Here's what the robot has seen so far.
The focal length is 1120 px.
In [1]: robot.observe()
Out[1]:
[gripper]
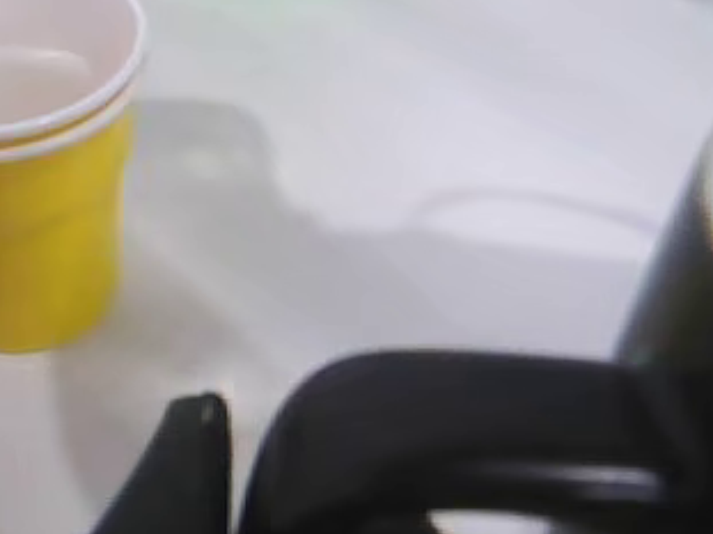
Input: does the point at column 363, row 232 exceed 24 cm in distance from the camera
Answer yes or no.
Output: yes
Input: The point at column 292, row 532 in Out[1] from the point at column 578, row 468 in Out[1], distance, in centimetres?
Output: 2.2 cm
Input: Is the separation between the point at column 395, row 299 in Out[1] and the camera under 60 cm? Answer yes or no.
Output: yes
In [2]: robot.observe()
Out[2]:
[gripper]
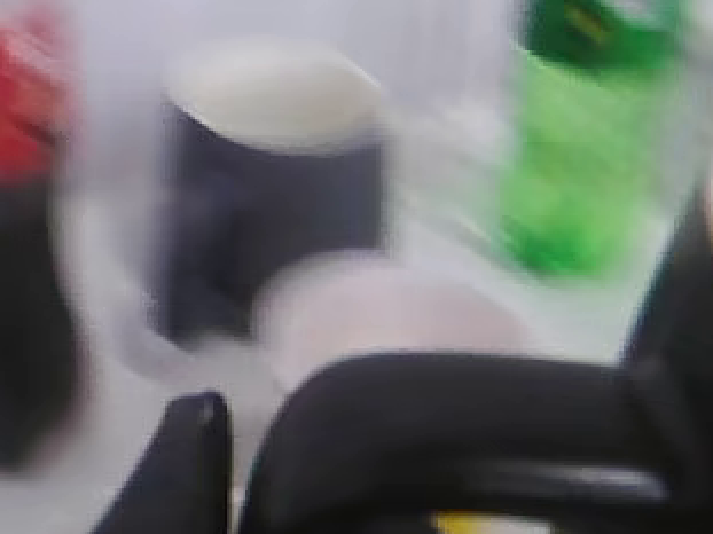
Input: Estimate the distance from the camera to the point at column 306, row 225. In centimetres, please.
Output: 40.7 cm
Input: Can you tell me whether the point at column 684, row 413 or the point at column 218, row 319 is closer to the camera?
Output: the point at column 684, row 413
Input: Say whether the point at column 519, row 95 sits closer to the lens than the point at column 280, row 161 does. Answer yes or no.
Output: no
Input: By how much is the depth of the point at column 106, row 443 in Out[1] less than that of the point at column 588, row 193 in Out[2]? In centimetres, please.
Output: 19.8 cm
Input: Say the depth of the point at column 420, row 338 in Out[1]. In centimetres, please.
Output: 30.2 cm
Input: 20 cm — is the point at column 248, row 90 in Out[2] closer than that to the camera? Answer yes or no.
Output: no
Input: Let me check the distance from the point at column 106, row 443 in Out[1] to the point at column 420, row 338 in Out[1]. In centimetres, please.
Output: 8.6 cm
